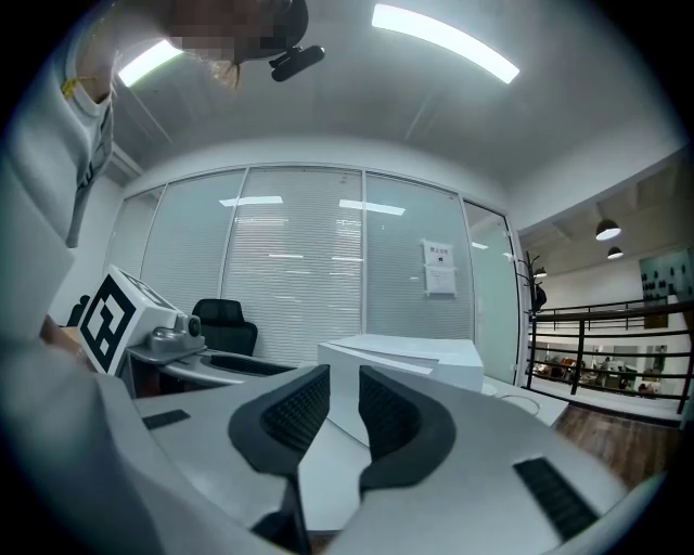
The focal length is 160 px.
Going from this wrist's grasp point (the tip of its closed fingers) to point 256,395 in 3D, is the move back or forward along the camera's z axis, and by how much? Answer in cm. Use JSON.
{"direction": "back", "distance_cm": 4.7}

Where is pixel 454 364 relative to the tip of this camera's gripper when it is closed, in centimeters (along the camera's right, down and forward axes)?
(23.1, 11.5, 18.0)

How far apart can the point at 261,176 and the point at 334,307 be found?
1.345m

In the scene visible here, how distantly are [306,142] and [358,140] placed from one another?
1.790ft

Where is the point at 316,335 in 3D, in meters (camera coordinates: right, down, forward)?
(-0.218, 0.360, 1.111)

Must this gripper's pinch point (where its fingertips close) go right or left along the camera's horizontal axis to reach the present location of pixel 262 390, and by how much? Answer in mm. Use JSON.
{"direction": "left", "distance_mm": 32}

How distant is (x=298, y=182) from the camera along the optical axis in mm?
1272

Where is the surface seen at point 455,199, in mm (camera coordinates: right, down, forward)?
(1160, -900, 1456)

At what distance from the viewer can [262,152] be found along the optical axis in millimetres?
1274

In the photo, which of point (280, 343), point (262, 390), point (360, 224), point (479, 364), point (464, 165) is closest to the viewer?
point (262, 390)

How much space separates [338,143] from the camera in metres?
1.380

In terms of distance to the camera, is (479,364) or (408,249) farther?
(408,249)

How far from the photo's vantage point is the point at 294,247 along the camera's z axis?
1185 millimetres

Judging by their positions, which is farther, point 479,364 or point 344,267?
point 344,267

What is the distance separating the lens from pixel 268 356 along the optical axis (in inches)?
41.26

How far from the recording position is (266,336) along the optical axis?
1.068 m

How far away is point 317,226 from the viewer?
123.0 cm

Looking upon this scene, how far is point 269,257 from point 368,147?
4.839 feet

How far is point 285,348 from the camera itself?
107.3 centimetres

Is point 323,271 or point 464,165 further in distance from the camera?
point 464,165

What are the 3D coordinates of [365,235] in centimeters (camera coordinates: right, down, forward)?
(14.8, -38.2, 126.3)

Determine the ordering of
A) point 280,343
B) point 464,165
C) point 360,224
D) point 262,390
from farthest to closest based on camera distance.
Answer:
point 464,165 > point 360,224 > point 280,343 > point 262,390

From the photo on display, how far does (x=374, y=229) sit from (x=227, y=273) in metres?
1.211

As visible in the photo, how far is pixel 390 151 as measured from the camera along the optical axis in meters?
1.442

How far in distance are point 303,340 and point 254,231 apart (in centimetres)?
92.1

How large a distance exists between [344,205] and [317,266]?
1.858ft

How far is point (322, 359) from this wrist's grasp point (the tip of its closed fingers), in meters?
0.421
